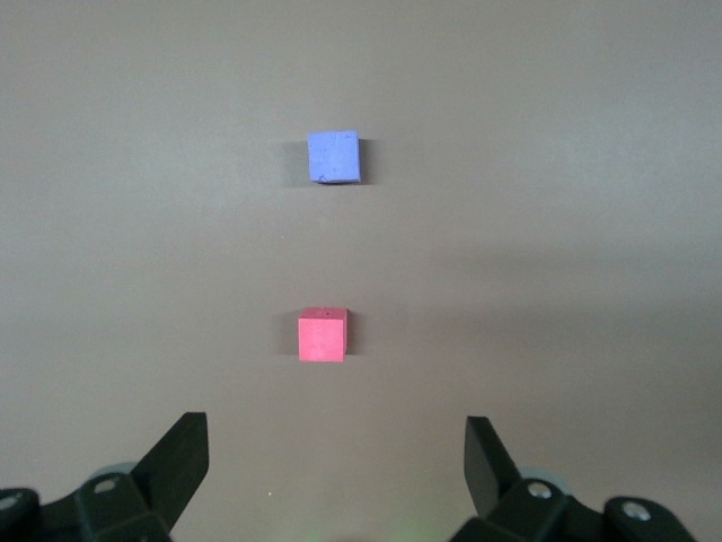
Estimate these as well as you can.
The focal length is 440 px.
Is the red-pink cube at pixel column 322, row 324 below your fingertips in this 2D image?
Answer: no
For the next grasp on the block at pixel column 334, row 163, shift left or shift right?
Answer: left
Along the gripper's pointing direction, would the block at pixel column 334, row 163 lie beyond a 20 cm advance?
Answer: yes
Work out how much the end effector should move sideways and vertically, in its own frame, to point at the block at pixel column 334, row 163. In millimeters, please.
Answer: left 28 mm, up 169 mm
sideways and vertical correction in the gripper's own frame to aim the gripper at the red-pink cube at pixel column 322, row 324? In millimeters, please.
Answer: left 46 mm, down 38 mm
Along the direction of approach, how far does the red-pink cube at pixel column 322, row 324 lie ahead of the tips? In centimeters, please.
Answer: 41.2 cm
